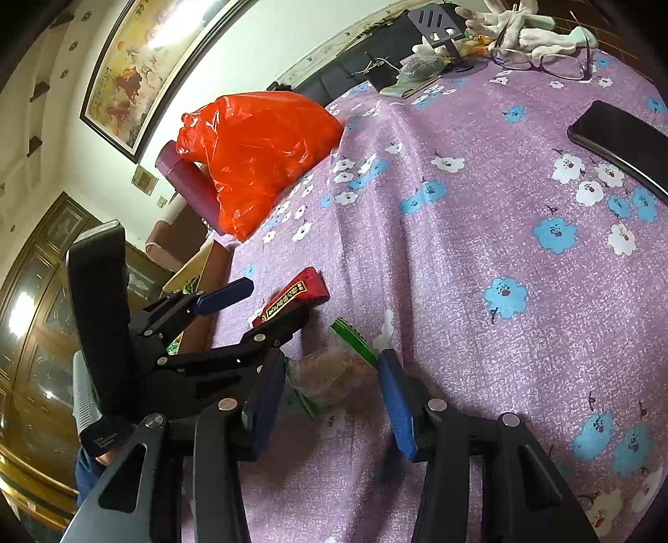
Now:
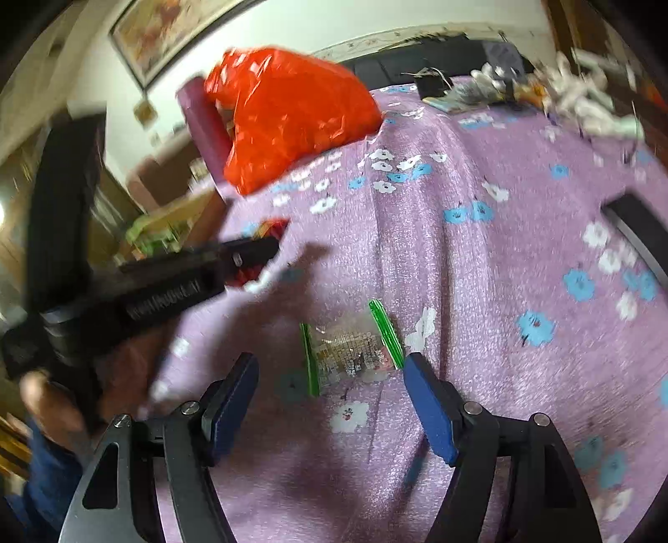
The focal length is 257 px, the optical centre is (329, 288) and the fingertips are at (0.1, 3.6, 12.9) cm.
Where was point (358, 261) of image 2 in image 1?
[330, 278]
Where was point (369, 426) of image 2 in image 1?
[348, 430]
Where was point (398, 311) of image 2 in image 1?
[365, 317]
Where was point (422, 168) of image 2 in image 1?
[377, 166]
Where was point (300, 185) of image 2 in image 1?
[283, 217]
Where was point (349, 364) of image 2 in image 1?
[330, 375]
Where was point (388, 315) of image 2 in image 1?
[357, 323]
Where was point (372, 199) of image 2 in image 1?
[335, 214]
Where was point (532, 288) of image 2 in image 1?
[497, 254]
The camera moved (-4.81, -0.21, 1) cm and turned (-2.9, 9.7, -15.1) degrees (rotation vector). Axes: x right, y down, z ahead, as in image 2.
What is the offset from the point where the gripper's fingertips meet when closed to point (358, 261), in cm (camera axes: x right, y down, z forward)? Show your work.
Same point in image 1: (330, 278)
Lens distortion: small
With the camera's turn undone = (330, 278) rotated by (2.9, -9.7, 15.1) degrees = (291, 260)
Disparity in x = 291 - 358 = -67 px
Pixels from centre = 291 - 329 = -38 px
Depth = (focal length × move right - pixels from centre × move ahead) / disparity = (257 × (-4.81) - (-38) × 1) / (-67) = (-1236.17 - (-38)) / (-67) = -1198.17 / (-67) = 17.9 cm
Right of the camera = (x - centre x) × depth / focal length = (358 - 329) × 17.9 / 257 = 2.0 cm
Down from the camera = (y - centre y) × depth / focal length = (261 - 288) × 17.9 / 257 = -1.9 cm
From the fingertips = (right, down, depth) - fingertips = (2.0, -1.9, 17.9) - (0.1, 3.6, 12.9) = (1.9, -5.5, 5.0) cm
Between the fingers? no
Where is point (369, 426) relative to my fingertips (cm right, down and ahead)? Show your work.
Same point in image 1: (348, 430)
Lens distortion: significant, but it mostly cancels in the depth
With the camera's turn undone = (348, 430) rotated by (2.9, -9.7, 15.1) degrees = (269, 410)
Disparity in x = 269 - 369 = -100 px
Pixels from centre = 269 - 329 = -60 px
Depth = (focal length × move right - pixels from centre × move ahead) / disparity = (257 × (-4.81) - (-60) × 1) / (-100) = (-1236.17 - (-60)) / (-100) = -1176.17 / (-100) = 11.8 cm
Right of the camera ≈ 2.0 cm
Down from the camera ≈ 7.2 cm
From the fingertips = (right, down, depth) - fingertips = (2.0, 7.2, 11.8) - (0.1, 3.6, 12.9) = (1.9, 3.6, -1.1) cm
Between the fingers? no
